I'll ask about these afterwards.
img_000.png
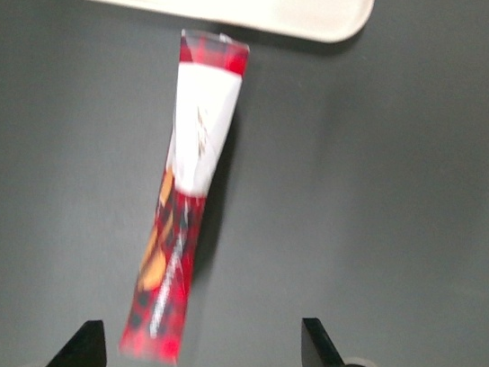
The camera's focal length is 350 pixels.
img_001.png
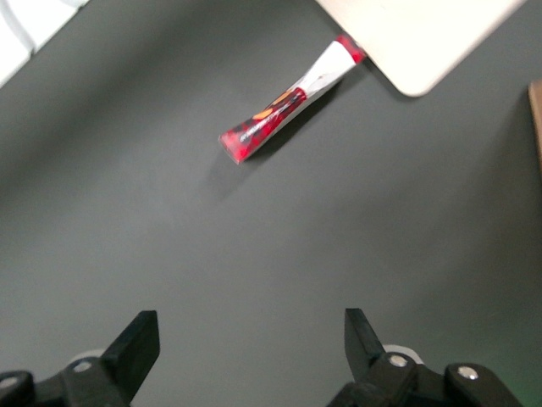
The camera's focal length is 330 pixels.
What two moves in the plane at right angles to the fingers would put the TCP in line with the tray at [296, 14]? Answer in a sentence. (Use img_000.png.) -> Aiming the tool tip at the tray at [296, 14] without moving forward requires 7.1 cm right and 19.2 cm up.
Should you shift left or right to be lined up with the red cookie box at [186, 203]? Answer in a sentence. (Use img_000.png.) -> Relative to the gripper, the red cookie box at [186, 203] is on the left.
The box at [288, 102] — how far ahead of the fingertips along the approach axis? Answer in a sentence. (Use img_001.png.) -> Projected onto the approach axis, the distance from the fingertips to the box at [288, 102] comes to 26.3 cm.
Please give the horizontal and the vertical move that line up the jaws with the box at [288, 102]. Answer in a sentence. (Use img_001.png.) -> In the wrist camera view, aligning the jaws with the box at [288, 102] takes a move of 3.2 cm right and 13.9 cm up.
